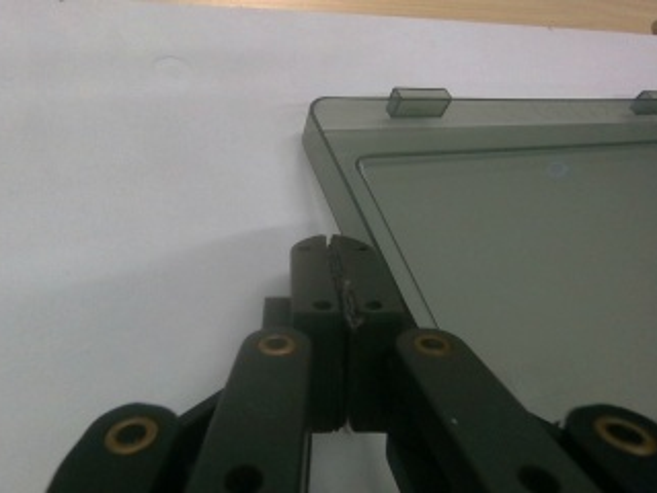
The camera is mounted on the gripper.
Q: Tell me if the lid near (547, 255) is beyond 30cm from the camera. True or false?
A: false
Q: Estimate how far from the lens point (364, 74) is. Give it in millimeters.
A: 158mm
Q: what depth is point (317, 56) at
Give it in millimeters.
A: 154mm
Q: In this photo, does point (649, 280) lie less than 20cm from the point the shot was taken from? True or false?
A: true
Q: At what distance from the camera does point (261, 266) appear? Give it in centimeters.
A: 11.2cm
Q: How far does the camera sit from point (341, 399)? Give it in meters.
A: 0.079m
